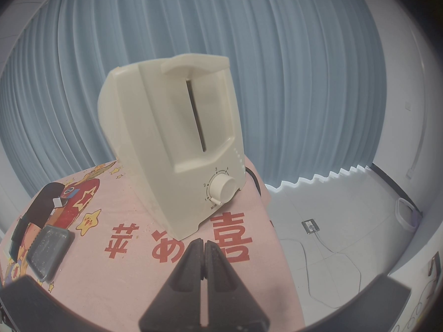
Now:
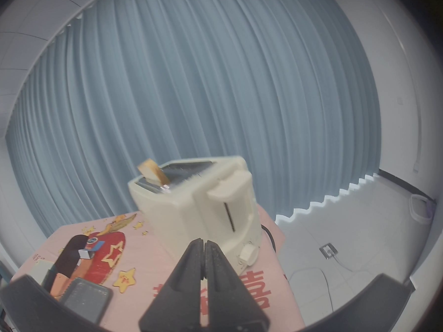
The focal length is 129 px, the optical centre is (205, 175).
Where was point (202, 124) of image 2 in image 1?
hidden
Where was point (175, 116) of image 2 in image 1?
hidden
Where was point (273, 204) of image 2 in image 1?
[262, 171]
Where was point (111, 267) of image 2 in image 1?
[79, 211]
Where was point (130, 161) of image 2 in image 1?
hidden
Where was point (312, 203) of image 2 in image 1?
[300, 178]
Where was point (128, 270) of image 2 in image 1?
[94, 212]
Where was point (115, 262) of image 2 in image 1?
[84, 206]
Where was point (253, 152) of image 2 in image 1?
[248, 114]
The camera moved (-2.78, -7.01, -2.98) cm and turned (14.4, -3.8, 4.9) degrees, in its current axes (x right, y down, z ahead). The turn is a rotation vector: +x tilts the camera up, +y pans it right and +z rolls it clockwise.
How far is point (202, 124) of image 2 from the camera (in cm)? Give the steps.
Match in image 1: hidden, so can't triangulate
Depth ≈ 84.1 cm
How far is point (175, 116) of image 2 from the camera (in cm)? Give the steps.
Match in image 1: hidden, so can't triangulate
Depth ≈ 85.0 cm
